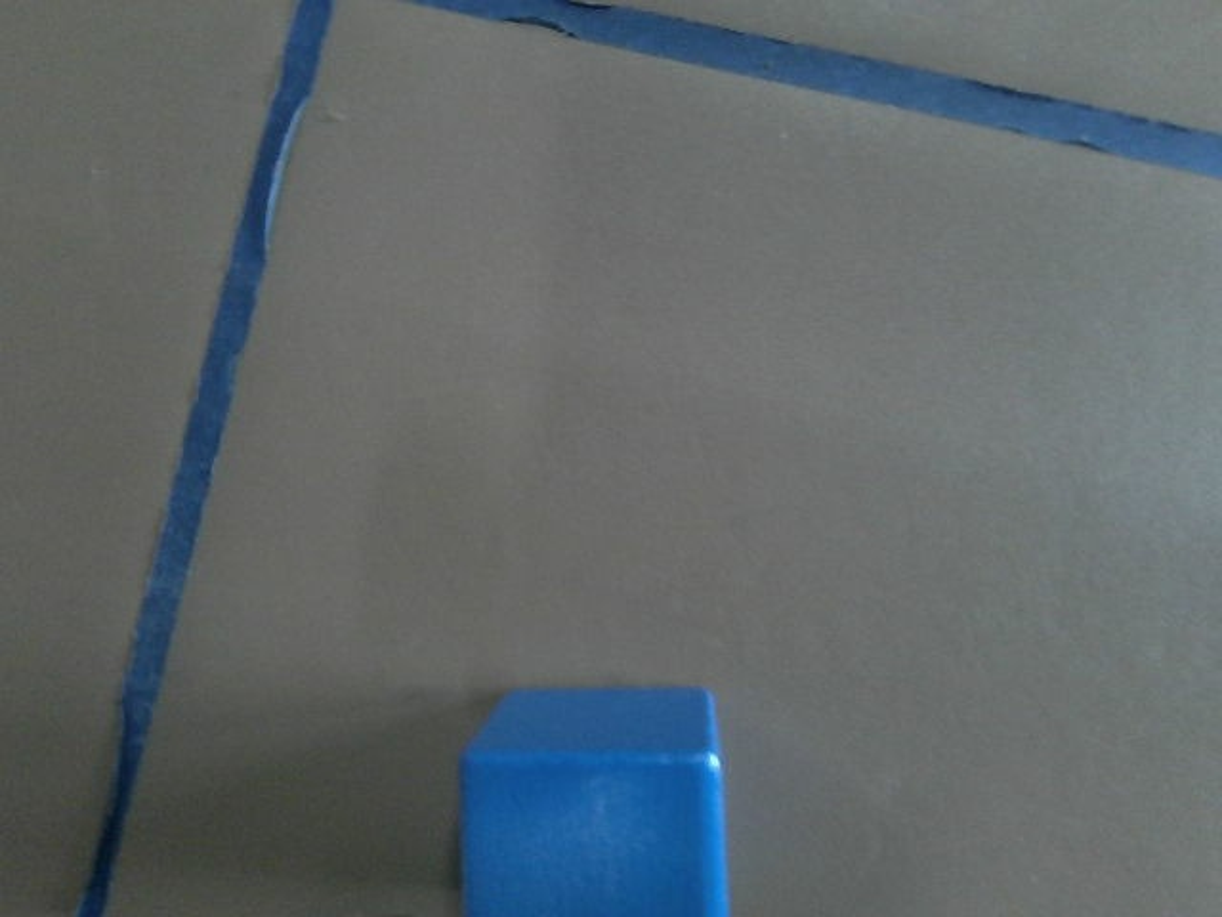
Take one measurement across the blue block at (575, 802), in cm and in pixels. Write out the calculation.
Real size ≈ 5.0 cm
Opposite edges: (463, 802), (720, 802)
Size in pixels = 720 - 463 = 257 px
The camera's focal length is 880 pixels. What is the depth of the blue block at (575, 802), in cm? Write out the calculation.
Depth = focal length * real size / size in pixels = 880 * 5.0 / 257 = 17.1 cm
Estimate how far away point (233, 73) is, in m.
0.226
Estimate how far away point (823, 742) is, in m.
0.211
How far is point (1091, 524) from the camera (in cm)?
20.7
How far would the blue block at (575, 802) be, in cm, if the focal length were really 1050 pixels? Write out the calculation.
Depth = focal length * real size / size in pixels = 1050 * 5.0 / 257 = 20.4 cm
